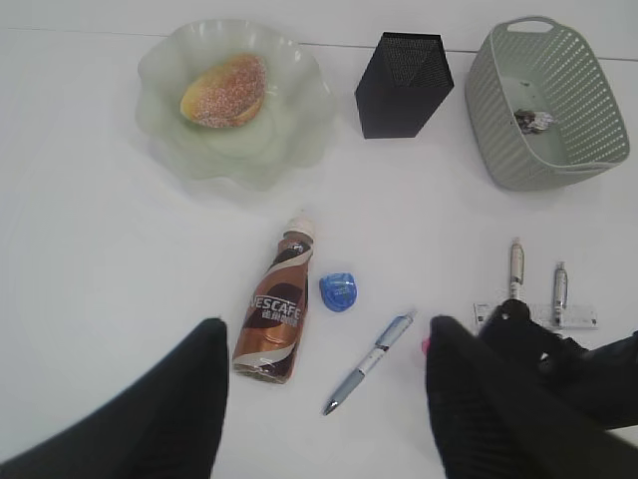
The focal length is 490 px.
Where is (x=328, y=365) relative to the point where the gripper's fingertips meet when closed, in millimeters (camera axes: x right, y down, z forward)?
(7, 116, 388)

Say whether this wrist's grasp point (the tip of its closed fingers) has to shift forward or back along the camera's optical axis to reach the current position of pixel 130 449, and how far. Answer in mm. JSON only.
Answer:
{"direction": "back", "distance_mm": 53}

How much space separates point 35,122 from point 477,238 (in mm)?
521

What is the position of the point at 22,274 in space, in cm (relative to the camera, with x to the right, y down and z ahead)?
(-28.7, 5.0, 47.7)

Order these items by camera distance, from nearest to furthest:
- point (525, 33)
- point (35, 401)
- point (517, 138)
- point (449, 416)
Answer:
point (449, 416) < point (35, 401) < point (517, 138) < point (525, 33)

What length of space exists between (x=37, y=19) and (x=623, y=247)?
2.553 feet

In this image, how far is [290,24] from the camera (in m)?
0.659

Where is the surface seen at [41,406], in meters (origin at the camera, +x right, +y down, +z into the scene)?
(-0.248, 0.164, 0.441)

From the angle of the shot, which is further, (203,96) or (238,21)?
(238,21)

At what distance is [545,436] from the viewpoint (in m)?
0.071

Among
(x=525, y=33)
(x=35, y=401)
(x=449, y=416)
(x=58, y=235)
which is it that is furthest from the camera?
(x=525, y=33)

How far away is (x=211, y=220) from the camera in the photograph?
1.765 ft

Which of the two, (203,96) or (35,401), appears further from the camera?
(203,96)

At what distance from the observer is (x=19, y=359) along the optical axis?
45.1cm

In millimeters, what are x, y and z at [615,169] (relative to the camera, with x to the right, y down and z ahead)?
(412, -75, 690)

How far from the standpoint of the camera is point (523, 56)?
2.239ft

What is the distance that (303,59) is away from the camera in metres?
0.576

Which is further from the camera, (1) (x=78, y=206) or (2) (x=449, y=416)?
(1) (x=78, y=206)

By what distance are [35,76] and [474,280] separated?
552 millimetres

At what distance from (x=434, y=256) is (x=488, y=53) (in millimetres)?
258

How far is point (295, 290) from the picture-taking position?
1.556ft

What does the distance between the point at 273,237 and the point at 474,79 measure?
0.339 meters

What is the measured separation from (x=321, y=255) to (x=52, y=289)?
272 millimetres

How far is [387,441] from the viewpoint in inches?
19.47

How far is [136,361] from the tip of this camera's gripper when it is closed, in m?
0.405

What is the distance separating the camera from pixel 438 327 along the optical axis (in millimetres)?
112

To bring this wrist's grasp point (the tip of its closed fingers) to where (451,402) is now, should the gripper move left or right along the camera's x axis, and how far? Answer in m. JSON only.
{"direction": "right", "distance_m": 0.025}
